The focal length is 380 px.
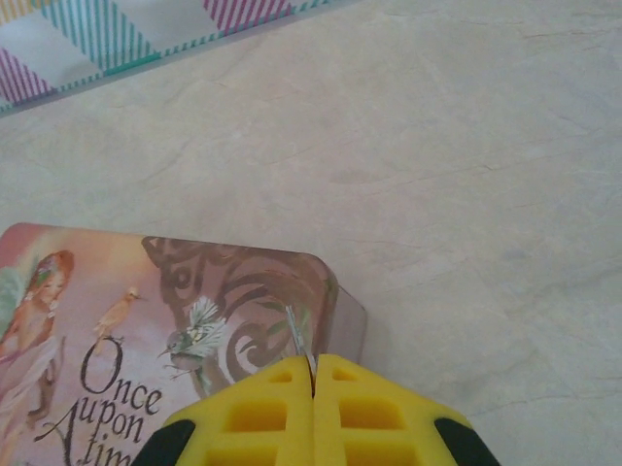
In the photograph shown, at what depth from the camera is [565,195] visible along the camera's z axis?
0.221 metres

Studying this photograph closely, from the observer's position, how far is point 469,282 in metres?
0.222

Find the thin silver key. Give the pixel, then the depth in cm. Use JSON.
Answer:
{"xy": [296, 335], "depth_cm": 15.8}

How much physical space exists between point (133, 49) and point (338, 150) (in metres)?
0.320

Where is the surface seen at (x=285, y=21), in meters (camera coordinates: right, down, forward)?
(-0.022, -0.217, 0.388)

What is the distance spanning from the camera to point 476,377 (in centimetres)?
20.3

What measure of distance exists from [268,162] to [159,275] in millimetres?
147

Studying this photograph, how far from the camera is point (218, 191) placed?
320 mm

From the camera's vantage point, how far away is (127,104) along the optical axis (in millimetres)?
417

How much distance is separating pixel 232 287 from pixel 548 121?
221 mm

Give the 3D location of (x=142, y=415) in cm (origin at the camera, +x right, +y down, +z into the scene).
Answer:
(-7.3, 8.1, 17.0)

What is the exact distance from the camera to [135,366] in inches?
7.11

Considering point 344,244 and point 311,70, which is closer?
point 344,244

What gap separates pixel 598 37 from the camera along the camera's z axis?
251 mm

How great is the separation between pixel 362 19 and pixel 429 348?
0.926ft

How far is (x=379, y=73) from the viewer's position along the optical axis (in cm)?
30.6

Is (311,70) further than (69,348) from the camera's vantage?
Yes

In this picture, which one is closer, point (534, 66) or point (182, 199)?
point (534, 66)
